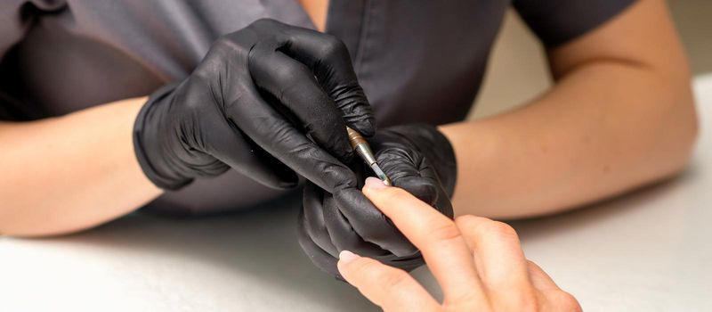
Question: Pick the farther one: the point at <8, 168> or the black latex glove near <258, 112>.
Answer: the point at <8, 168>

Question: In this picture, how far from the camera is the point at <505, 264>?
Answer: 25.0 inches

Question: In this picture, how far from the camera is the point at <200, 194>?
Answer: 36.0 inches

